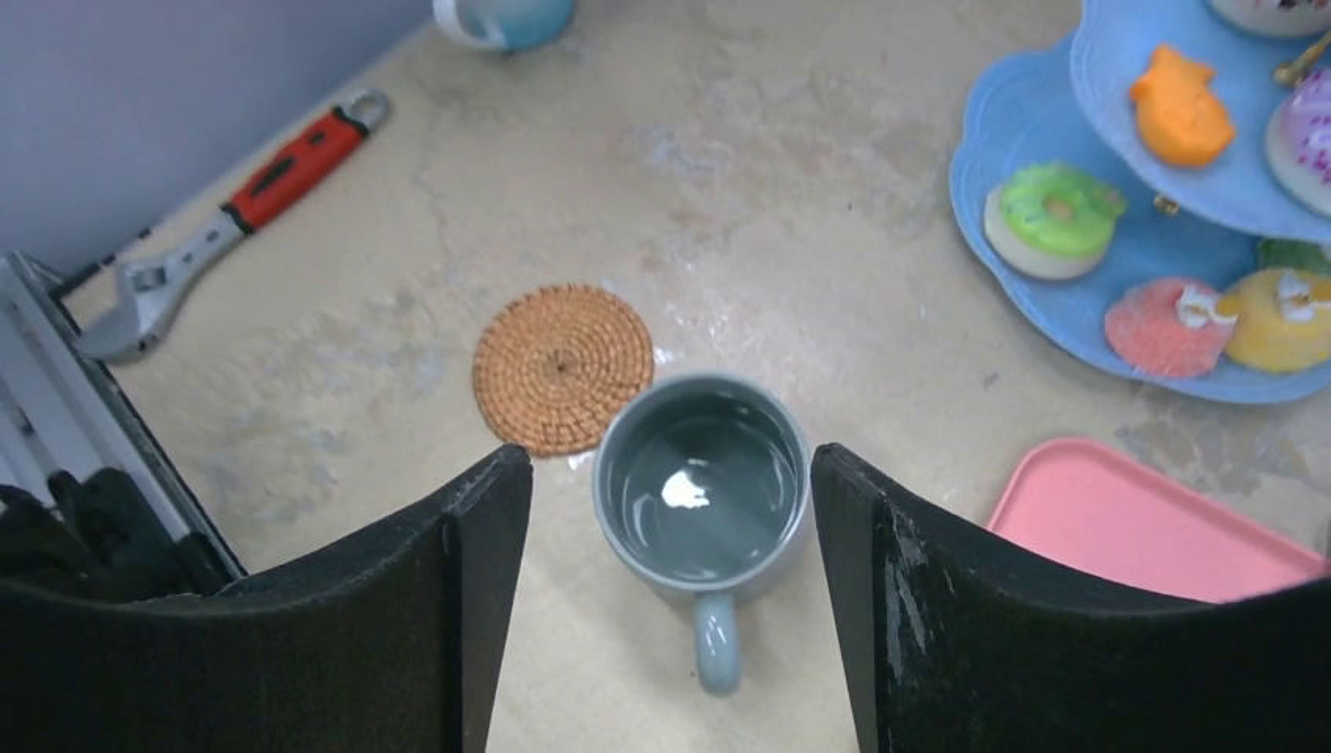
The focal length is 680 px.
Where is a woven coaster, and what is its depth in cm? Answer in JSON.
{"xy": [565, 364], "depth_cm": 40.0}
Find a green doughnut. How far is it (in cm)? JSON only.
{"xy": [1064, 207], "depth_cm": 36.8}
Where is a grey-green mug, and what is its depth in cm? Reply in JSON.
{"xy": [700, 477], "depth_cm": 36.6}
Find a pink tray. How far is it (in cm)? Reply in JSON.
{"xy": [1093, 510], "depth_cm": 34.6}
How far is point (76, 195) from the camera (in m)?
0.471
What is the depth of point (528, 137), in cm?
46.9
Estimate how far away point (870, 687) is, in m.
0.107
